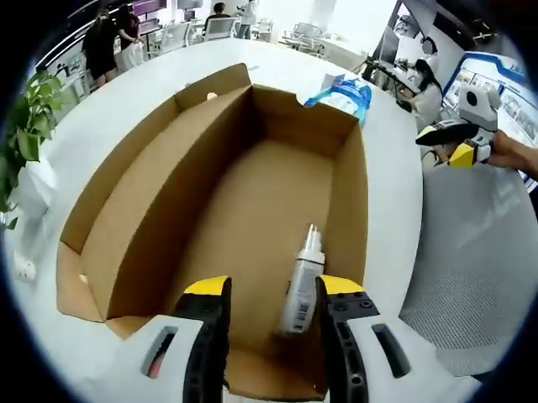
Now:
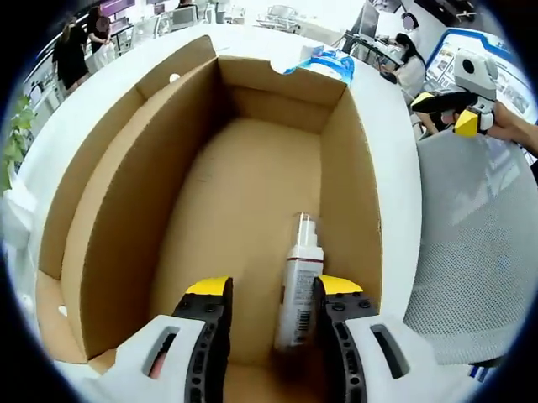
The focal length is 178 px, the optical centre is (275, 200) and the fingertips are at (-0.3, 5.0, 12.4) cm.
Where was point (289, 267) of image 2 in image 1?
[296, 265]
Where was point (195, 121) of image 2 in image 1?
[229, 139]
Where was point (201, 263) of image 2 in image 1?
[221, 258]
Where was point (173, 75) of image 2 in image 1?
[210, 93]
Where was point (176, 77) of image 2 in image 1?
[214, 96]
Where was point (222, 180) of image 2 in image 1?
[247, 191]
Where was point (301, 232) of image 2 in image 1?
[309, 239]
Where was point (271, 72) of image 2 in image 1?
[296, 104]
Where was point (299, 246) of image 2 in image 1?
[306, 250]
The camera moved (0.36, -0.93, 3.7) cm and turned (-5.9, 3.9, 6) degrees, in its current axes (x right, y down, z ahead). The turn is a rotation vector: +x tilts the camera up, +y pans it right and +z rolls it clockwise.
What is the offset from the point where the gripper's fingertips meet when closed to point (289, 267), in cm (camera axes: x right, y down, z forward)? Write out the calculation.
Same point in image 1: (296, 265)
Lens distortion: small
With the camera's turn undone = (296, 265) rotated by (5.9, -3.9, -6) degrees = (289, 243)
Parallax in y = 243 - 267 = -24 px
Pixels from centre = 243 - 200 = 43 px
Depth = (focal length * move down - pixels from centre * move ahead) / parallax = (178 * (-0.93) - 43 * 3.7) / (-24) = (-165.54 - 159.1) / (-24) = -324.64 / (-24) = 13.5 cm
Right of the camera ~ 1.2 cm
Down from the camera ~ 5.4 cm
From the fingertips = (right, down, depth) - fingertips = (1.2, 5.4, 13.5) - (-0.3, 5.0, 12.4) = (1.5, 0.4, 1.1) cm
Between the fingers? maybe
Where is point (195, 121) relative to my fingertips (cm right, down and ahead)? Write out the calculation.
Same point in image 1: (229, 139)
Lens distortion: too large to triangulate
Depth by eye ~ 15.8 cm
Right of the camera ~ -8.3 cm
Down from the camera ~ -8.2 cm
From the fingertips = (right, down, depth) - fingertips = (-8.3, -8.2, 15.8) - (-0.3, 5.0, 12.4) = (-8.0, -13.2, 3.4) cm
Between the fingers? no
